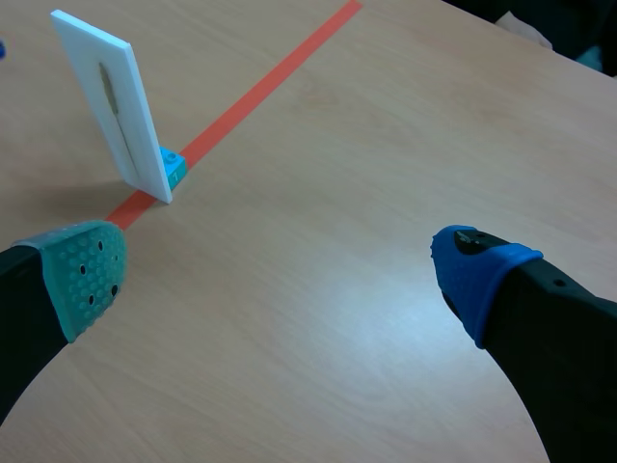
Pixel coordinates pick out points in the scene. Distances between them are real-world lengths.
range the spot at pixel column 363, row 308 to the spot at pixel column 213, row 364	123 mm
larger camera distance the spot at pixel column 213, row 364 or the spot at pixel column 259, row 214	the spot at pixel column 259, row 214
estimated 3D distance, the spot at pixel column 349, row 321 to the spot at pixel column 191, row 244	144 mm
